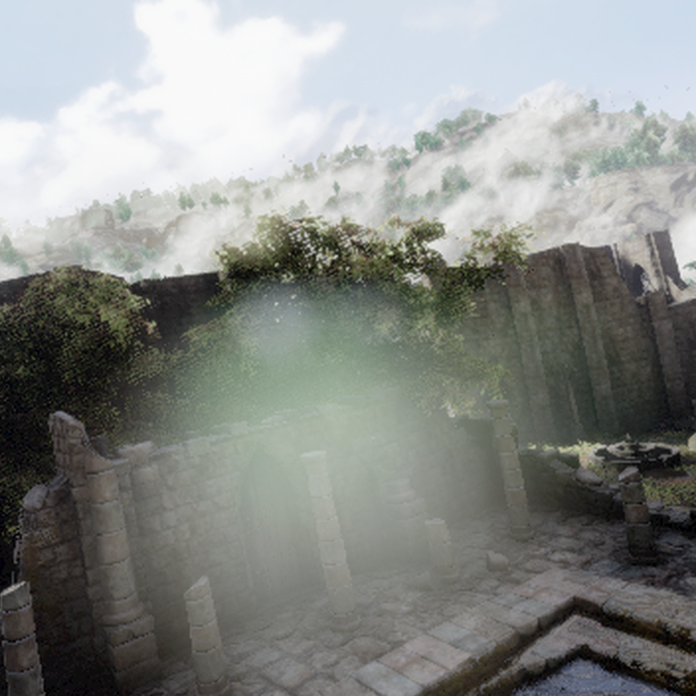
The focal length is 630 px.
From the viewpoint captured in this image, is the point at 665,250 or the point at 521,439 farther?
the point at 665,250

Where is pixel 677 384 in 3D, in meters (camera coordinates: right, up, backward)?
(20.98, -2.04, -45.23)

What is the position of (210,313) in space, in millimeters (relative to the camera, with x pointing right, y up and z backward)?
(-8972, 2264, -39729)

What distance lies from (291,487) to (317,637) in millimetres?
3909

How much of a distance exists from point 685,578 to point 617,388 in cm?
2998

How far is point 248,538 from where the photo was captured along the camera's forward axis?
56.7 ft

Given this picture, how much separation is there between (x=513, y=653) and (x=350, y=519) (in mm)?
6140

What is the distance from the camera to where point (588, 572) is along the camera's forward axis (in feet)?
57.4

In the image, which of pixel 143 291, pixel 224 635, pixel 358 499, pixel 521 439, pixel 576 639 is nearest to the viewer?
pixel 576 639

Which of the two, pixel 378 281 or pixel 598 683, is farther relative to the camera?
pixel 378 281

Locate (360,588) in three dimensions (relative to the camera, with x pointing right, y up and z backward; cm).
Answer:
(17, -629, -1797)

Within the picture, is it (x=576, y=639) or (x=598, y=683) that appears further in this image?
(x=576, y=639)

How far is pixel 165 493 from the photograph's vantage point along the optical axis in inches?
612

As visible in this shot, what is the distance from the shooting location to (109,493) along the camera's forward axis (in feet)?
46.0

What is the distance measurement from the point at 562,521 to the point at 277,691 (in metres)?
11.1

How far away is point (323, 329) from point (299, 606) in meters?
8.19

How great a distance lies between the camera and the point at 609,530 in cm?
2004

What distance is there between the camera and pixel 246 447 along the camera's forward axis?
17.2 meters

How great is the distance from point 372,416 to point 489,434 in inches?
201

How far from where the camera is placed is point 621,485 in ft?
57.5

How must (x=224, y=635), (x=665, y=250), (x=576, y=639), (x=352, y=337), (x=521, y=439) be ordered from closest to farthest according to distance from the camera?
(x=576, y=639) → (x=224, y=635) → (x=352, y=337) → (x=521, y=439) → (x=665, y=250)

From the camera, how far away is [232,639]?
52.0 ft

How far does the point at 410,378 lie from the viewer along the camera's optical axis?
21625 millimetres
